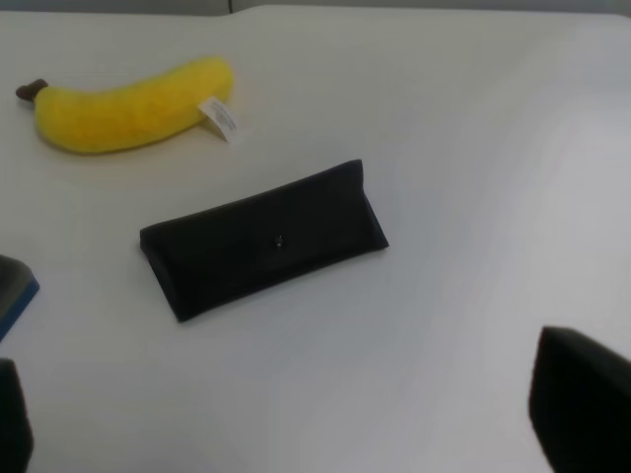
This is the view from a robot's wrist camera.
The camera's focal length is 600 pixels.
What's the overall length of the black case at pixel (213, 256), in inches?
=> 6.3in
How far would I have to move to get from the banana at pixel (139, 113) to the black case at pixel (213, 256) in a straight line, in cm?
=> 13.0cm
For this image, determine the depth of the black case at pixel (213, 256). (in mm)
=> 421mm
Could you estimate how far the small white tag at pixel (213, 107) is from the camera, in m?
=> 0.484m
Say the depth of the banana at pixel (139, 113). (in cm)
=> 45.9cm
